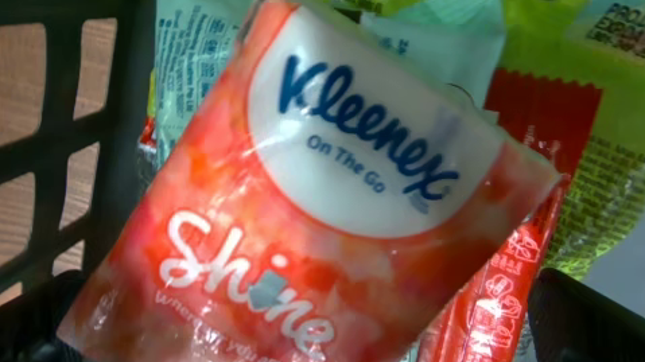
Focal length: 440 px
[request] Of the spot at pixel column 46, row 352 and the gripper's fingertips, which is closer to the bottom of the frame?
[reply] The spot at pixel column 46, row 352.
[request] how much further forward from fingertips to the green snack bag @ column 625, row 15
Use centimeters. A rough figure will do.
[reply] Approx. 3 cm.
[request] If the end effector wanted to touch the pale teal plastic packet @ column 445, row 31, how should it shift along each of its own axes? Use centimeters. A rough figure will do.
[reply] 3 cm to the right, 5 cm up and 2 cm forward.
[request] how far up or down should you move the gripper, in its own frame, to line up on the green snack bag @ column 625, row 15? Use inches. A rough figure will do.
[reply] 2 in up.
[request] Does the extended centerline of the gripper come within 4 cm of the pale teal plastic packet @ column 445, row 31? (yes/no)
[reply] No.
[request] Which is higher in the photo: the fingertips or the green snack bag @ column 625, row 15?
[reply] The green snack bag @ column 625, row 15.
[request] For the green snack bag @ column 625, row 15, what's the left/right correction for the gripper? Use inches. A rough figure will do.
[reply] 3 in to the right.
